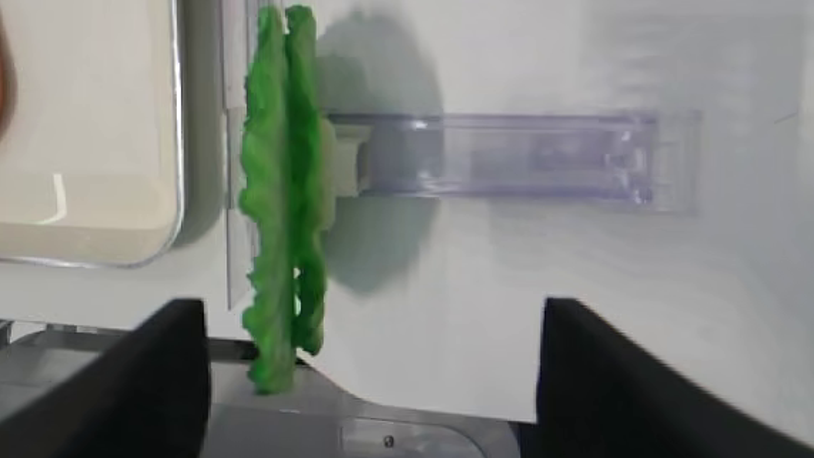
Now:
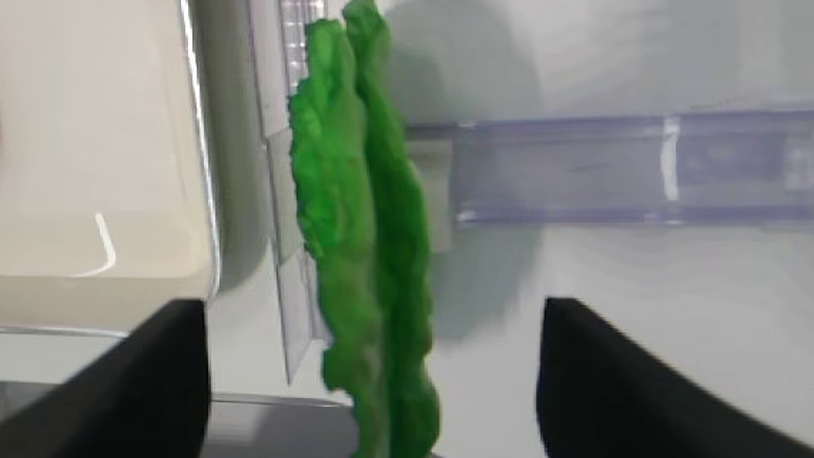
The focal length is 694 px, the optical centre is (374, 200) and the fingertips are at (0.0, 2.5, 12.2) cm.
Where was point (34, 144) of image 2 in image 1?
[44, 113]
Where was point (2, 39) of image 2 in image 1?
[28, 29]
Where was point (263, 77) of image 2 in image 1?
[227, 66]
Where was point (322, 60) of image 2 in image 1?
[260, 30]
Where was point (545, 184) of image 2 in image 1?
[441, 166]
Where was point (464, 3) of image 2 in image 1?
[383, 24]
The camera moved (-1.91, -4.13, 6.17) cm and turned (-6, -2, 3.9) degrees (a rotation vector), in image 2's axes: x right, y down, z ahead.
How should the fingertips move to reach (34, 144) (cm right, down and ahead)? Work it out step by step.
Match in image 1: (44, 113)
Lens distortion: small
Without the rotation = (44, 113) rotated by (6, 2, -3.9) degrees = (60, 62)
Shift in y = 62 - 144 = -82 px
Pixels from centre = 62 - 200 = -138 px
Depth = (focal length * move down - pixels from centre * move ahead) / shift = (694 * (-4.13) - (-138) * 6.17) / (-82) = (-2866.22 - (-851.46)) / (-82) = -2014.76 / (-82) = 24.6 cm
Right of the camera: about -11.9 cm
Down from the camera: about -2.0 cm
From the fingertips = (right, down, depth) - fingertips = (-11.9, -2.0, 24.6) - (0.0, 2.5, 12.2) = (-11.9, -4.5, 12.4) cm
Would closing now pinch that exact spot? no
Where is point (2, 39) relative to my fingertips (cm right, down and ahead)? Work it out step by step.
Match in image 1: (28, 29)
Lens distortion: small
Without the rotation = (28, 29) rotated by (6, 2, -3.9) degrees = (35, -23)
Shift in y = -23 - 39 = -62 px
Pixels from centre = -23 - 200 = -223 px
Depth = (focal length * move down - pixels from centre * move ahead) / shift = (694 * (-4.13) - (-223) * 6.17) / (-62) = (-2866.22 - (-1375.91)) / (-62) = -1490.31 / (-62) = 24.0 cm
Right of the camera: about -12.7 cm
Down from the camera: about -5.5 cm
From the fingertips = (right, down, depth) - fingertips = (-12.7, -5.5, 24.0) - (0.0, 2.5, 12.2) = (-12.7, -8.0, 11.8) cm
Would closing now pinch that exact spot? no
